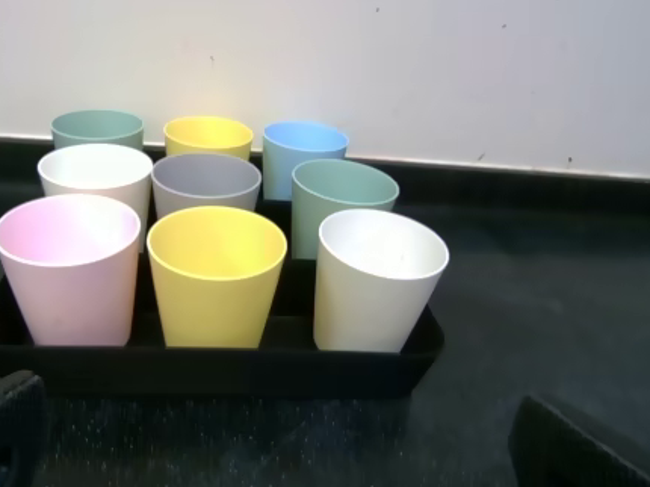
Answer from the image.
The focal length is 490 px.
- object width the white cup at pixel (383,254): 6 centimeters
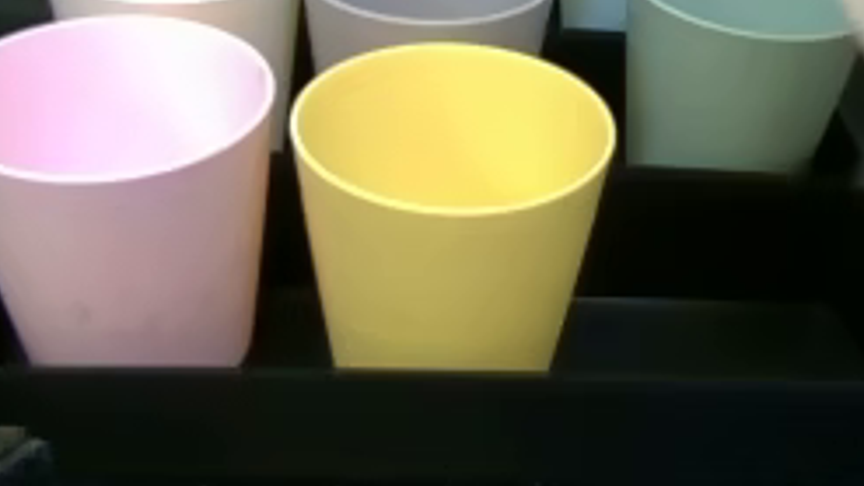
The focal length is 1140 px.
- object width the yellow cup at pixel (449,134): 6 centimeters
